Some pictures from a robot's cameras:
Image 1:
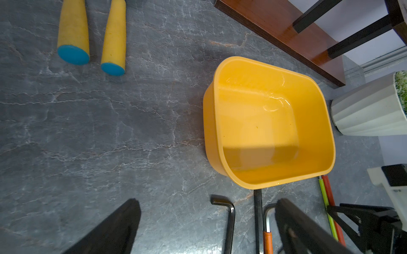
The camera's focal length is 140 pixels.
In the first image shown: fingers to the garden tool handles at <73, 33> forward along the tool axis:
4.2 in
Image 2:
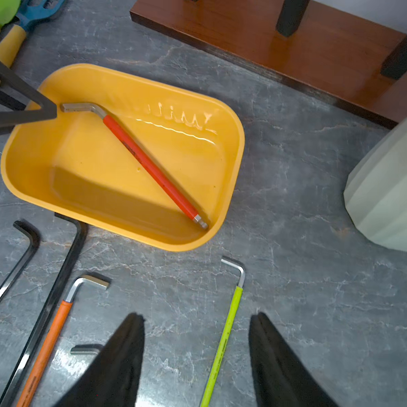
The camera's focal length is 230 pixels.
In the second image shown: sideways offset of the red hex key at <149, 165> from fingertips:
left by 2.3 in
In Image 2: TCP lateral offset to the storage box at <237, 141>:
right by 1.8 in
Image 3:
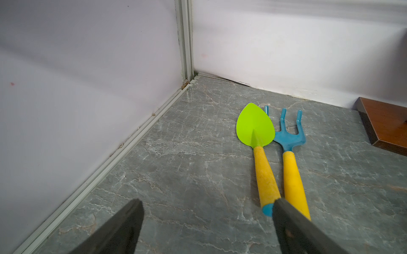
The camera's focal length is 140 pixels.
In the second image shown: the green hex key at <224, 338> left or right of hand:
right
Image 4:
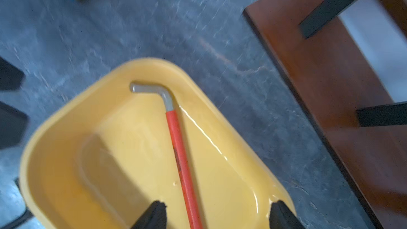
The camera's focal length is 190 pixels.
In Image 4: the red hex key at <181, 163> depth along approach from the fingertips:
4.0 in
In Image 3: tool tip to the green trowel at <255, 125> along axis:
7.5 in
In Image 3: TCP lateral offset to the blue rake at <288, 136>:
right by 6.2 in
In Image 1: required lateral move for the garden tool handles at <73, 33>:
left
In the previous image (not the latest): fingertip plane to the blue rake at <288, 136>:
6.6 in
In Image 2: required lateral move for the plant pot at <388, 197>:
right
